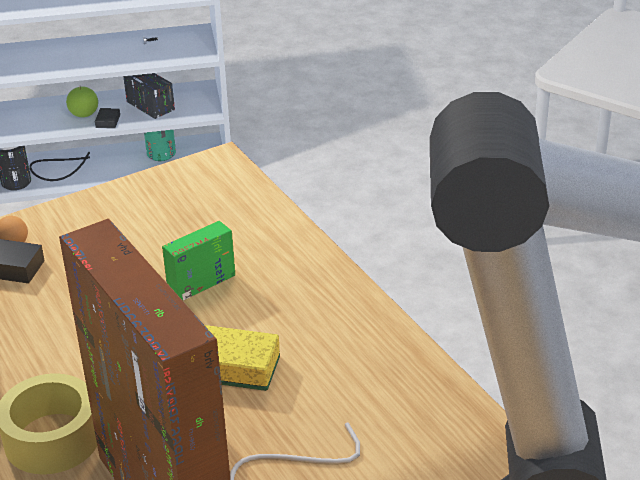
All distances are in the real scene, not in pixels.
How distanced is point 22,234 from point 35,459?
0.403 meters

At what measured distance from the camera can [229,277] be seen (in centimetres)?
158.8

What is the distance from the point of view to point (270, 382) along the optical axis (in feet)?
4.704

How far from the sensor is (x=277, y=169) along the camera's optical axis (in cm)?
333.3

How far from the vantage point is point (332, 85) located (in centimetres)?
368.2

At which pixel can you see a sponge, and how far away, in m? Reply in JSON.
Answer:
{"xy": [246, 357], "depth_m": 1.420}

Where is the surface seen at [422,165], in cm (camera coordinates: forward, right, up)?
(333.2, 27.0, 19.6)

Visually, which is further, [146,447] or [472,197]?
[146,447]

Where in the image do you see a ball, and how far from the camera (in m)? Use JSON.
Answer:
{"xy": [13, 229], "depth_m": 1.625}

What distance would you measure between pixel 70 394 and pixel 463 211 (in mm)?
590

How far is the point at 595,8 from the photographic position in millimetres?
4035

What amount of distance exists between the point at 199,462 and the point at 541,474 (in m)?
0.307

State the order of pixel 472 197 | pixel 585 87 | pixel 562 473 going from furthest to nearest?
pixel 585 87
pixel 562 473
pixel 472 197

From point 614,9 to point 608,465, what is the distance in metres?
1.138

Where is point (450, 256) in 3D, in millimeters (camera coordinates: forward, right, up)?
(3014, 311, -39)

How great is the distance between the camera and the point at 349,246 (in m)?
3.056

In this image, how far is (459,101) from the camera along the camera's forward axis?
1017 millimetres

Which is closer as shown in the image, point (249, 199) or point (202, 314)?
point (202, 314)

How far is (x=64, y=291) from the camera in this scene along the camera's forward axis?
157.7 cm
